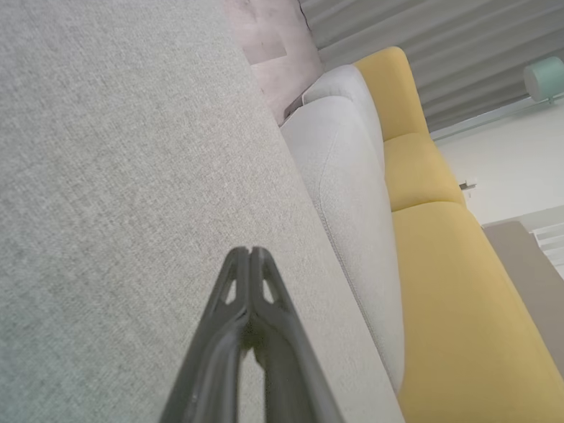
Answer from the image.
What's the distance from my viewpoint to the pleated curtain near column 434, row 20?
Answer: Looking through the camera, the pleated curtain near column 434, row 20 is about 126.0 inches away.
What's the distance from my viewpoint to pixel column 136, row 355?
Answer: Looking through the camera, pixel column 136, row 355 is about 5.0 inches away.
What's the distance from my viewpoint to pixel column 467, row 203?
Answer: Looking through the camera, pixel column 467, row 203 is about 84.5 inches away.
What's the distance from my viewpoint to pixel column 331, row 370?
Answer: Looking through the camera, pixel column 331, row 370 is about 11.0 inches away.
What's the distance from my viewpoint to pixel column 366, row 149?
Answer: Looking through the camera, pixel column 366, row 149 is about 47.9 inches away.
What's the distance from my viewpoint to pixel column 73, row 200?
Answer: Looking through the camera, pixel column 73, row 200 is about 4.8 inches away.
